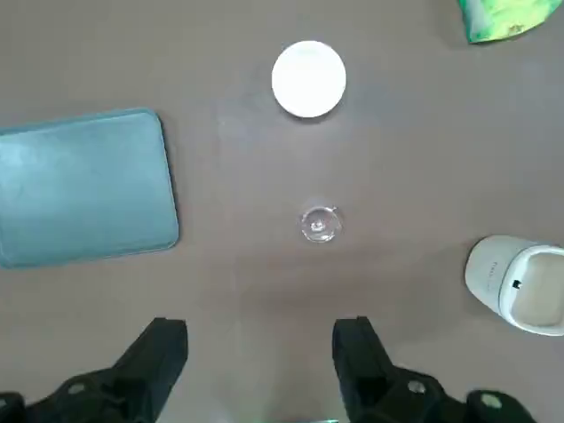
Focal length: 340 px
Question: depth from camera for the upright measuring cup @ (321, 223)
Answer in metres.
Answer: 0.623m.

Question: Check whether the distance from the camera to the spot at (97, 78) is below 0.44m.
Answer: No.

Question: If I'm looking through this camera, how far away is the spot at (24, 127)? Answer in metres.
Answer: 0.605m.

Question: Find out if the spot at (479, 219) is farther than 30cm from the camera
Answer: Yes.

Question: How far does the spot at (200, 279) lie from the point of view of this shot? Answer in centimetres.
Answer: 63.7cm.

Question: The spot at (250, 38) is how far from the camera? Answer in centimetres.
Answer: 59.1cm.

